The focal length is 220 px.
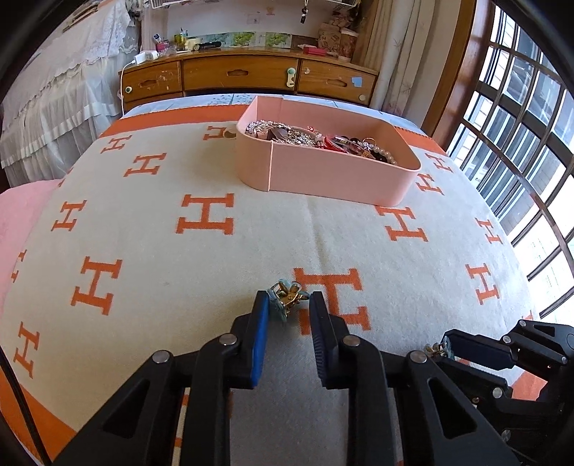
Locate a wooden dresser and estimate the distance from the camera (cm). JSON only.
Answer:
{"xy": [248, 75], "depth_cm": 70.0}

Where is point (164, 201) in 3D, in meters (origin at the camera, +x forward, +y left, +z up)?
(0.171, 0.107, 0.037)

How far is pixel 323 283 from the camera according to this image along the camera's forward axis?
14.2 cm

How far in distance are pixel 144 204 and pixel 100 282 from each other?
0.264ft

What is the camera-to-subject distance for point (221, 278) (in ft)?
0.445

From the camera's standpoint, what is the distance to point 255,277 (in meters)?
0.139

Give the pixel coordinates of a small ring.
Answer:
[229,134]

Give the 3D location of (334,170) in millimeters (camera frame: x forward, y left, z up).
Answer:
(168, -39, 59)

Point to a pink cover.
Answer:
[18,214]

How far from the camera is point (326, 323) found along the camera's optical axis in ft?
0.294

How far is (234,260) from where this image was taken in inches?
5.69

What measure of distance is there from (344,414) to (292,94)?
3.334ft

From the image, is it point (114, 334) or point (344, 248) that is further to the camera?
point (344, 248)

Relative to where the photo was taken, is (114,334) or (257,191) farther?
(257,191)

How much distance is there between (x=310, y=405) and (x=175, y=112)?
0.427 metres

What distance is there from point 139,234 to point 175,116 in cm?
25.4

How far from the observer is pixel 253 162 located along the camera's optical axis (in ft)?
0.555

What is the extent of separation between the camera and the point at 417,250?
16.8 centimetres

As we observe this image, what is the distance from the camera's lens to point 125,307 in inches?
4.43

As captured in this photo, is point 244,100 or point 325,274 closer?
point 325,274

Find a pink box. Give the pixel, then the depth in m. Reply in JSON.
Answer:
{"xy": [333, 176], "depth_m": 0.173}
